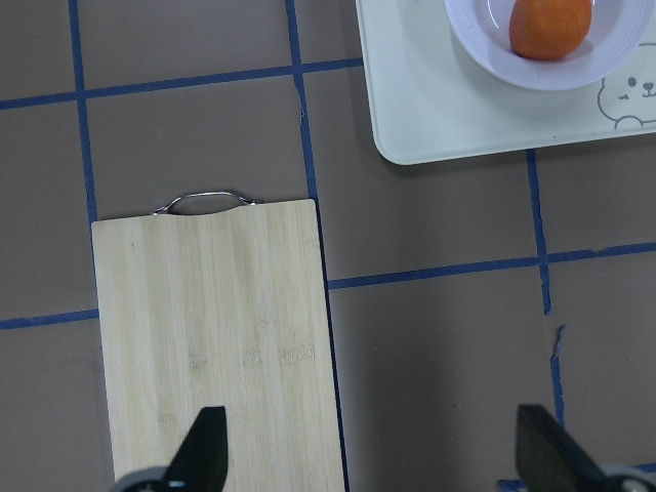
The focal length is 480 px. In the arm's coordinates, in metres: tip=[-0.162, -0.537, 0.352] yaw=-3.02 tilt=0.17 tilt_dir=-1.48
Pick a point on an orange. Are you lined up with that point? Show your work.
Orange: pixel (547, 28)
Going straight down, the gripper lands at: (344, 320)
Offset right in the picture: about 0.198 m
Offset up in the picture: about 0.280 m
Picture right, in the arm's axes = (cos(yaw), sin(yaw)) = (cos(-3.02), sin(-3.02)) = (-0.993, -0.121)
Picture up, in the arm's axes = (-sin(yaw), cos(yaw)) = (0.121, -0.993)
Move = offset right * picture right + offset up * picture up = 0.198 * (-0.993, -0.121) + 0.280 * (0.121, -0.993) = (-0.163, -0.302) m
Target = tip + move = (-0.162, -0.537) + (-0.163, -0.302) = (-0.325, -0.839) m
Distance to move = sqrt((-0.163)^2 + (-0.302)^2) = 0.343 m
Lined up (within 0.02 m)? 0.343 >= 0.02, so no
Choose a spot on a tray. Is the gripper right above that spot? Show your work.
Tray: pixel (438, 108)
Going straight down, the gripper lands at: (344, 320)
Offset right in the picture: about 0.106 m
Offset up in the picture: about 0.227 m
Picture right, in the arm's axes = (cos(yaw), sin(yaw)) = (cos(-3.02), sin(-3.02)) = (-0.993, -0.121)
Picture up, in the arm's axes = (-sin(yaw), cos(yaw)) = (0.121, -0.993)
Move = offset right * picture right + offset up * picture up = 0.106 * (-0.993, -0.121) + 0.227 * (0.121, -0.993) = (-0.078, -0.238) m
Target = tip + move = (-0.162, -0.537) + (-0.078, -0.238) = (-0.240, -0.775) m
Distance to move = sqrt((-0.078)^2 + (-0.238)^2) = 0.250 m
Lined up (within 0.02 m)? 0.250 >= 0.02, so no
